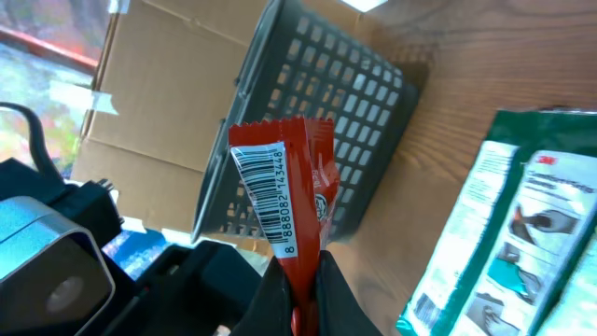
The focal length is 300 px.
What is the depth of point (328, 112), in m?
0.459
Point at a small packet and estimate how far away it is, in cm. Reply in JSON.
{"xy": [281, 148], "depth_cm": 7.5}
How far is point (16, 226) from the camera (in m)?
0.079
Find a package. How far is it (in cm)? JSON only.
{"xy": [515, 237], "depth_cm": 28.2}
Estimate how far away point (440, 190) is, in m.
0.406
